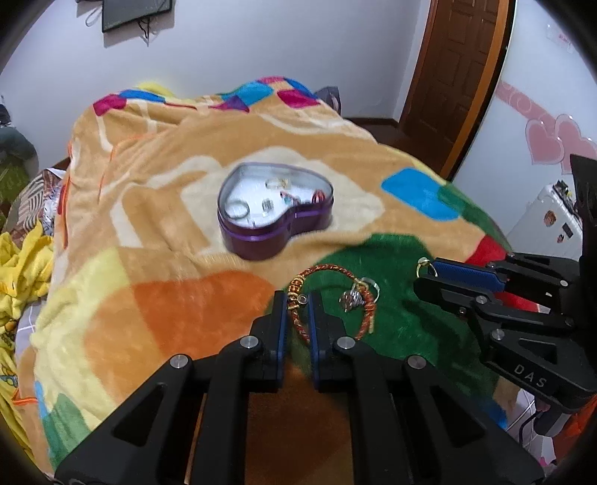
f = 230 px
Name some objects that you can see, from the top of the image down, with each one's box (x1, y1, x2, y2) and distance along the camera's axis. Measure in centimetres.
colorful blanket: [18, 77, 506, 484], 12.8 cm
purple heart-shaped box: [218, 162, 334, 260], 19.5 cm
silver ring: [262, 198, 274, 217], 19.5 cm
braided bracelet: [287, 264, 376, 344], 12.0 cm

